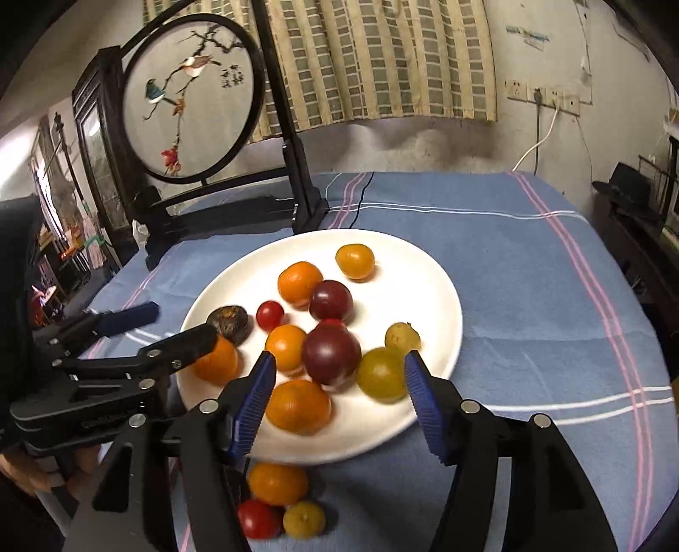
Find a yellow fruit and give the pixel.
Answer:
(304,518)

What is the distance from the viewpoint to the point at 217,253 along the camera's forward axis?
0.395m

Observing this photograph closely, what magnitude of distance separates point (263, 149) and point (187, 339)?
109.4 cm

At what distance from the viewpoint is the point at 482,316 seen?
0.714ft

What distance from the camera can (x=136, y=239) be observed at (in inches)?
39.90

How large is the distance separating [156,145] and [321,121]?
0.599 m

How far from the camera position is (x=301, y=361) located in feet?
0.566

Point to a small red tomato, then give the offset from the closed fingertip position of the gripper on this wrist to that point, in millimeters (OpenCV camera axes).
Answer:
[270, 314], offset (-64, -13, 97)

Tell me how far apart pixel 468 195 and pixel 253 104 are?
374 mm

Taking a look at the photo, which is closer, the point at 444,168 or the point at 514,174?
the point at 514,174

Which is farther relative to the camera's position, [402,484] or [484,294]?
[484,294]

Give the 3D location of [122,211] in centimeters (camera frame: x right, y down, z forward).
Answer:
(-136.3, -48.1, 114.9)

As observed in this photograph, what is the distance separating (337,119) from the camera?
0.778 metres

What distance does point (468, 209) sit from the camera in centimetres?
36.3

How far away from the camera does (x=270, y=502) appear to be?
11.4 centimetres

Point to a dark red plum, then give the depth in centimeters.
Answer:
[331, 355], 15.7 centimeters

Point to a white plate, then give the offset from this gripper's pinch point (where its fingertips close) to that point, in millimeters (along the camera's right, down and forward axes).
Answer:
[425,289], offset (76, -36, 103)

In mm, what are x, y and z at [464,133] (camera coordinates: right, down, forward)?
(456, -574, 760)

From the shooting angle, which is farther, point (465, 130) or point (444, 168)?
point (444, 168)

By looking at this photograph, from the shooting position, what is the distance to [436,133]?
0.799m

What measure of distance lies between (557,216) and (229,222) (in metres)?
0.543
